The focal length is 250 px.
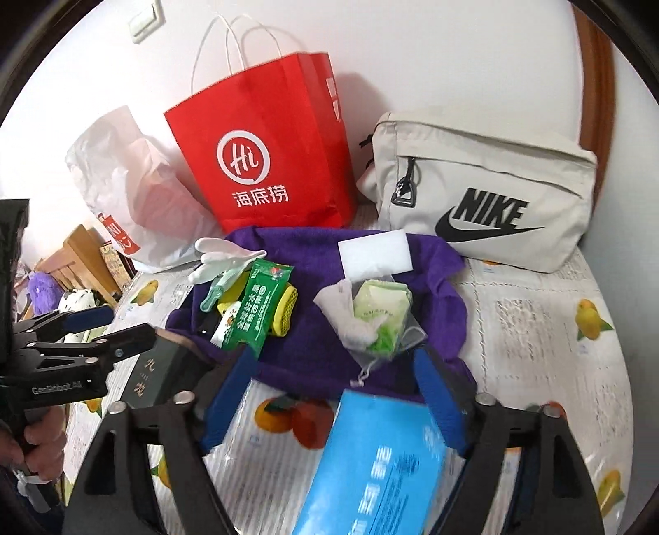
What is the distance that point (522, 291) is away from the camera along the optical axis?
259 mm

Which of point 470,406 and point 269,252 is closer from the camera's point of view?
point 470,406

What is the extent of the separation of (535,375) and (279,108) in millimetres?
411

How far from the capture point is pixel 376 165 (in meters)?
0.319

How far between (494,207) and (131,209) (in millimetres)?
511

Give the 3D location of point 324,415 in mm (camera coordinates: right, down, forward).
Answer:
(-10, 131, 222)

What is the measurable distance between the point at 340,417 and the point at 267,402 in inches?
4.25

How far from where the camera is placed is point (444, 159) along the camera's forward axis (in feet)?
0.836

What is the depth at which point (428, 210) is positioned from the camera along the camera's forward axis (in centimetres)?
28.7

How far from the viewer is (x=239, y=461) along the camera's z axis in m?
0.197

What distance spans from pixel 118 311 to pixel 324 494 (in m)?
0.534

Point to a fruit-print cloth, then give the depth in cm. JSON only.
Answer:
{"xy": [535, 312], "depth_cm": 23.5}

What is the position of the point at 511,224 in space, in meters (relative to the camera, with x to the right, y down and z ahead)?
(0.212, -0.067, 0.246)

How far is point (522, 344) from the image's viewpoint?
217 mm

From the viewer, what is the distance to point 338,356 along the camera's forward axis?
0.257 metres

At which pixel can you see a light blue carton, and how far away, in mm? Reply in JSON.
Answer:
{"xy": [379, 465], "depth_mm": 135}

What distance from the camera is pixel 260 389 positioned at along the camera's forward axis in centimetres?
24.9

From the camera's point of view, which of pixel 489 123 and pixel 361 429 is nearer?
pixel 361 429

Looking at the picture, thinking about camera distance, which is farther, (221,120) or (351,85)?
(351,85)
